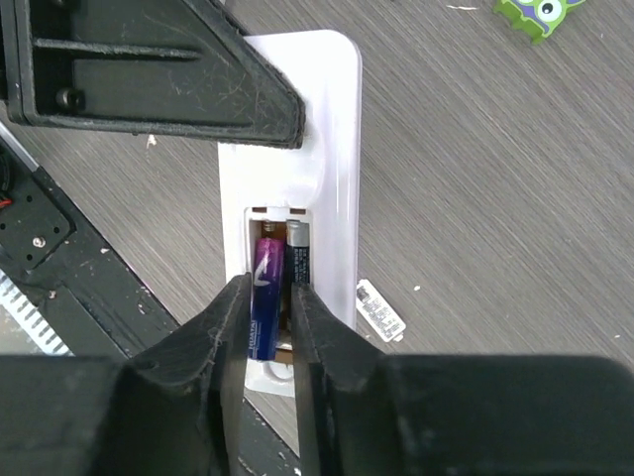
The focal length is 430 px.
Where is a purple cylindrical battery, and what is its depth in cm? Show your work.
Pixel: (267, 283)
Endpoints: (262, 360), (270, 238)
Size in pixels = sqrt((270 - 262)^2 + (360 - 238)^2) = 122 px
True size: about 4.2 cm
Depth = focal length * true size / size in pixels = 430 * 4.2 / 122 = 14.8 cm
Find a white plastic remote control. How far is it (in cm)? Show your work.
Pixel: (333, 129)
Endpoints: (220, 175), (359, 179)
Size in pixels = sqrt((359 - 220)^2 + (179 - 175)^2) = 139 px
True size: about 4.6 cm
Depth = focal length * true size / size in pixels = 430 * 4.6 / 139 = 14.2 cm
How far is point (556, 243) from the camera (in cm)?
36.5
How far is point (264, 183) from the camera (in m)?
0.143
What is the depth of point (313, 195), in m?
0.140
